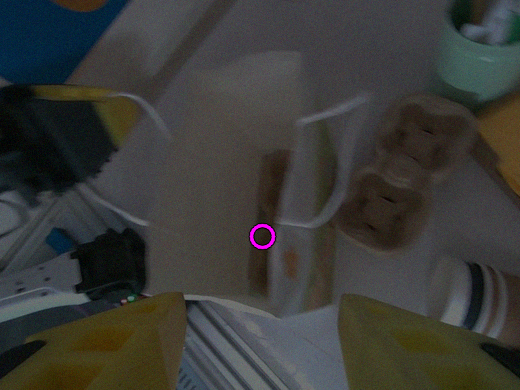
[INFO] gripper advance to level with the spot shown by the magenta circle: 30.8 cm.
